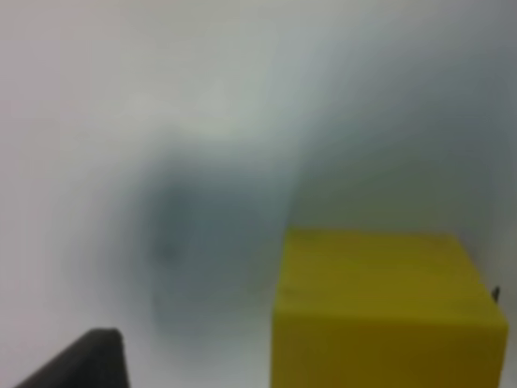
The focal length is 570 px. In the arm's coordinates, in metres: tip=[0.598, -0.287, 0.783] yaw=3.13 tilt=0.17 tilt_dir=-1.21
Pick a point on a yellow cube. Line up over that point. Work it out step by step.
Yellow cube: pixel (390, 331)
Where the gripper would land: (313, 348)
Gap right in the picture ≈ 0.014 m
Gap up in the picture ≈ 0.013 m
Picture right, in the arm's axes = (cos(yaw), sin(yaw)) = (cos(3.13), sin(3.13)) = (-1.000, 0.012)
Picture up, in the arm's axes = (-sin(yaw), cos(yaw)) = (-0.012, -1.000)
Move = gap right * picture right + gap up * picture up = 0.014 * (-1.000, 0.012) + 0.013 * (-0.012, -1.000) = (-0.014, -0.013) m
New position = tip + move = (0.598, -0.287) + (-0.014, -0.013) = (0.584, -0.300) m
Length of the move = sqrt((-0.014)^2 + (-0.013)^2) = 0.019 m
Already lined up (within 0.02 m)? 0.019 < 0.02, so yes
